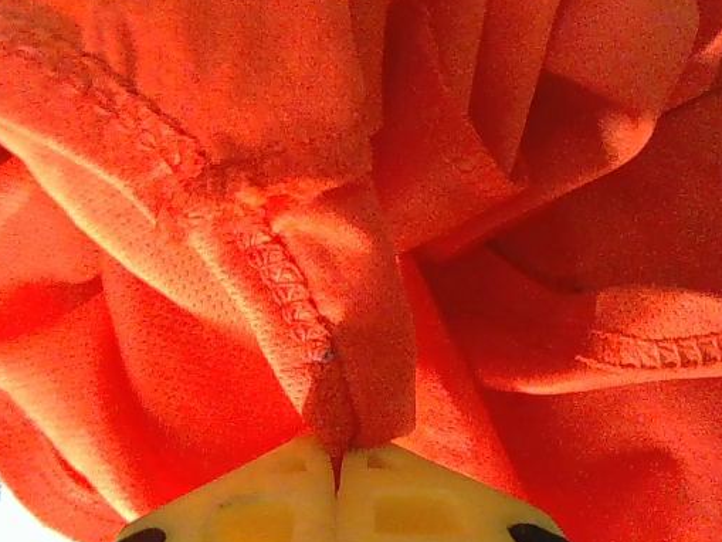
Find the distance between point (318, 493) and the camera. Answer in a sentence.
It's roughly 0.072 meters from the lens.
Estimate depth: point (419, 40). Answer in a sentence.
The camera is 0.109 meters from point (419, 40).
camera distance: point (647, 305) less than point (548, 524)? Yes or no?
No
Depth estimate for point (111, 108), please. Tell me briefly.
0.067 meters from the camera.
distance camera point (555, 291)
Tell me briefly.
0.136 meters.
